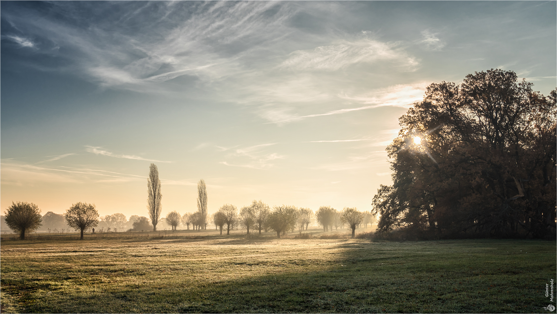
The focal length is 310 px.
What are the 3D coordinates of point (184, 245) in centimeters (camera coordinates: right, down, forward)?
(-1241, 1168, 4138)

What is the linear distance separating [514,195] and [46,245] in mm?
60262

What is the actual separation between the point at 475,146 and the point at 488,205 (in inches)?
275

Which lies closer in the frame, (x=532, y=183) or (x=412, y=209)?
(x=532, y=183)

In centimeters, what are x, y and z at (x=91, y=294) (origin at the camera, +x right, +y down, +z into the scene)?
(-842, 619, 1407)

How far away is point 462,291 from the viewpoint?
12.6 meters

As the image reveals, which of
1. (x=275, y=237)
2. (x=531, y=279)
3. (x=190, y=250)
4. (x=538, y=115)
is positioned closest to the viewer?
(x=531, y=279)

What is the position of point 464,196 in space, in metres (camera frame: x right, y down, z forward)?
(23.69, 4.98, 39.84)

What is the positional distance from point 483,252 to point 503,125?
24.0m

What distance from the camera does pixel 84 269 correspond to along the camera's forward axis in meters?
20.5

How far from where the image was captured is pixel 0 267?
21453mm

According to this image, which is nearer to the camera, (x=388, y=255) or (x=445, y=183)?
(x=388, y=255)

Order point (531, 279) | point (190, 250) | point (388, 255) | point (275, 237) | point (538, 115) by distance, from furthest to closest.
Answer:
point (275, 237) > point (538, 115) > point (190, 250) > point (388, 255) > point (531, 279)

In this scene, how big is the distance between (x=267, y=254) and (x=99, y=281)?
43.6 ft

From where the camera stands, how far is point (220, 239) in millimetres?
58812

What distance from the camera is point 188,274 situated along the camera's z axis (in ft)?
58.9

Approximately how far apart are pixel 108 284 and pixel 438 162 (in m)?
37.7

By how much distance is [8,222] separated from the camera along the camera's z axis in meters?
61.9

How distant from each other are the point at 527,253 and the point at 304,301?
18.1 metres

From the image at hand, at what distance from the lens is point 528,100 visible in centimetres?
3819

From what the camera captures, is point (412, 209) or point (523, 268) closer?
point (523, 268)

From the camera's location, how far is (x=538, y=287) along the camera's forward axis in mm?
12539

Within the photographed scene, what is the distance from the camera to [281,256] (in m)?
24.7
